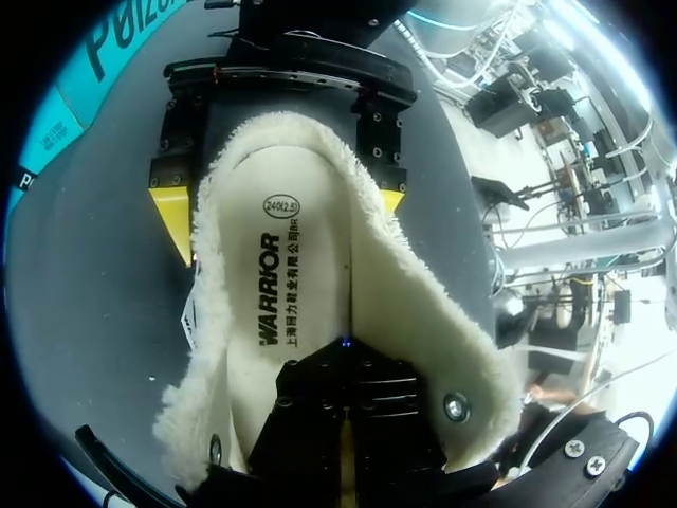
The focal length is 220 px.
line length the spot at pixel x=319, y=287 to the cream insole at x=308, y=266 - 1.2 centimetres
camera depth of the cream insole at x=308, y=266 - 10.6 centimetres
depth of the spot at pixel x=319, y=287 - 10.6 centimetres
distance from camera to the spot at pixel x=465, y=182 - 18.7 centimetres
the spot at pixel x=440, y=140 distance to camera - 18.4 centimetres
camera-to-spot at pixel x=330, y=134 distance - 9.7 centimetres
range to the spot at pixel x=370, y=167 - 10.0 centimetres
